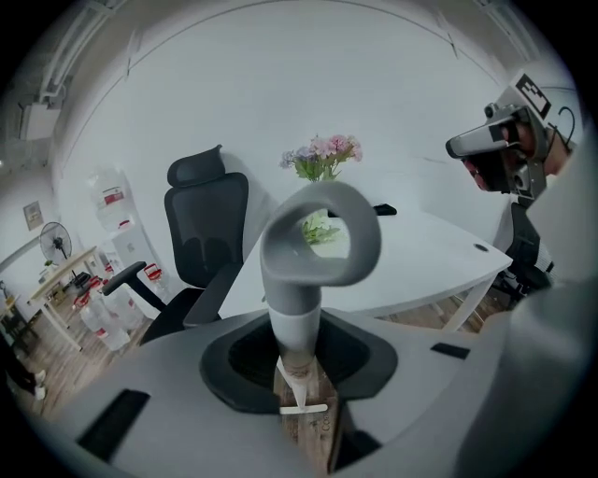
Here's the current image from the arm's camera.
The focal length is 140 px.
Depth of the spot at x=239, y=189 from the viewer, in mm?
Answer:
approximately 568 millimetres
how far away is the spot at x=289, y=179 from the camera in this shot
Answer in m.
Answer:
approximately 0.676 metres
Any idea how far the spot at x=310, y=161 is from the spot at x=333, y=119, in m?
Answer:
approximately 0.365 metres
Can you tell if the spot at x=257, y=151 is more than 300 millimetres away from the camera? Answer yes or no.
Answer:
yes
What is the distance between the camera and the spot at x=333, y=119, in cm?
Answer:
approximately 53.6 centimetres
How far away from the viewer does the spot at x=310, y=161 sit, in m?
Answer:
approximately 0.414 metres
